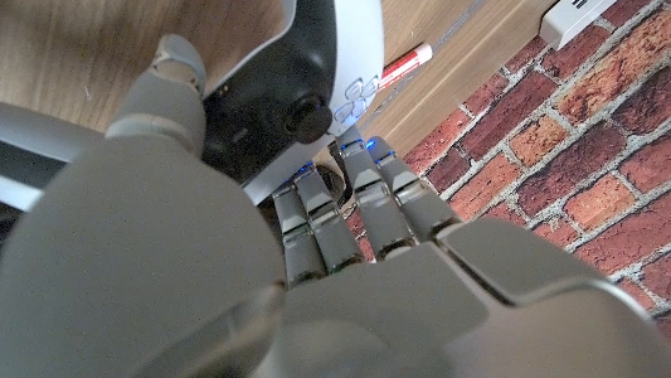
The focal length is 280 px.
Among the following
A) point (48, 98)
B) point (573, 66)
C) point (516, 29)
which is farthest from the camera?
point (573, 66)

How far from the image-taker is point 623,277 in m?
0.48

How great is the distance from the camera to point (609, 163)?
19.01 inches

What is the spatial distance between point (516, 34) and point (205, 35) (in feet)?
1.62

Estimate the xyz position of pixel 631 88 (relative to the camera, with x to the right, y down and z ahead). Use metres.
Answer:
(0.473, -0.146, 0.466)

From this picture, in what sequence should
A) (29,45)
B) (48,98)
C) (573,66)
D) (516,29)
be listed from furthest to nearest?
(573,66) → (516,29) → (48,98) → (29,45)

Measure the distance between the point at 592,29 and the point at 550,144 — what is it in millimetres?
181

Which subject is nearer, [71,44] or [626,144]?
[71,44]

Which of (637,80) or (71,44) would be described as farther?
(637,80)

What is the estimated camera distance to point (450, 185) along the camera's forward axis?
61.9 centimetres

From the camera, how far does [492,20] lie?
392 mm

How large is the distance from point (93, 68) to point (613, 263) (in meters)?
0.72

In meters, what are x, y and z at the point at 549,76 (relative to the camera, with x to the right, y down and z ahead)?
(0.391, -0.189, 0.529)

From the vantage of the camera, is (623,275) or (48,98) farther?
(623,275)

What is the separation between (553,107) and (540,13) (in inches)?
6.09

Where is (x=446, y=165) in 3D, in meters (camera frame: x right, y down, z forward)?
(0.241, -0.046, 0.621)

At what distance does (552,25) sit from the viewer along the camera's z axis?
462 mm

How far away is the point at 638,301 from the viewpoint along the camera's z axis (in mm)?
469

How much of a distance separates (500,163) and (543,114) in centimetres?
10.4

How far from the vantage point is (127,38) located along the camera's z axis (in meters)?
0.17

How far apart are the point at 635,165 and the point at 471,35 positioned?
1.131 feet

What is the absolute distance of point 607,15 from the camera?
1.584 feet

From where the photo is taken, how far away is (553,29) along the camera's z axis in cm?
46.6
